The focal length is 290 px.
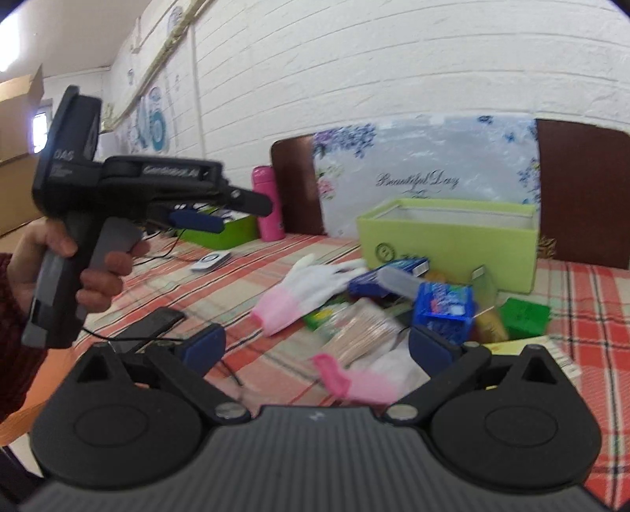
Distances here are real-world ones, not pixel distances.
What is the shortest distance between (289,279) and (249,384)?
18.0cm

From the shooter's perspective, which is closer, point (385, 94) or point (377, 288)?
point (377, 288)

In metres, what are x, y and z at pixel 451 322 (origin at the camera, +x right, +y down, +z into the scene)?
(0.123, 0.062, 0.242)

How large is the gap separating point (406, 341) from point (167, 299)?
414 mm

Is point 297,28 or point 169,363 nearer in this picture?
point 169,363

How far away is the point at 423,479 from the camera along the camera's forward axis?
36 millimetres

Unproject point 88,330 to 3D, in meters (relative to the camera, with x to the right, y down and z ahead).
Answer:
(-0.394, 0.131, 0.381)

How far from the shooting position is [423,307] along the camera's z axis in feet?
0.85

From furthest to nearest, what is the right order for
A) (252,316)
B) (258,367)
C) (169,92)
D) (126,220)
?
(169,92)
(252,316)
(258,367)
(126,220)

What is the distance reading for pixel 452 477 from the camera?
0.116 feet

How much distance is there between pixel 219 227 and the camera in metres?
0.28

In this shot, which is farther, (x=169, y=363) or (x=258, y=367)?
(x=258, y=367)

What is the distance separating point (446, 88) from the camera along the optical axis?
1.471 feet

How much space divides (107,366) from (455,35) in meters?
0.64

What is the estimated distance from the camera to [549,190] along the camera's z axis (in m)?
0.37

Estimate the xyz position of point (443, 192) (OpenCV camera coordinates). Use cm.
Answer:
(24.0, -11.6, 50.6)

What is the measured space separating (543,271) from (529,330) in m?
0.19

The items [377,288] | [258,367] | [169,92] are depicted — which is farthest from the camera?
[169,92]

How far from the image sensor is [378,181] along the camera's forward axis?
1.934 feet

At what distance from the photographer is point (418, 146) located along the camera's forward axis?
507 mm

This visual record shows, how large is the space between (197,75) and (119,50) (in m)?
1.48

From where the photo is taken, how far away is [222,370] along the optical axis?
0.29m

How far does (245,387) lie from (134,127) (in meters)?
1.84
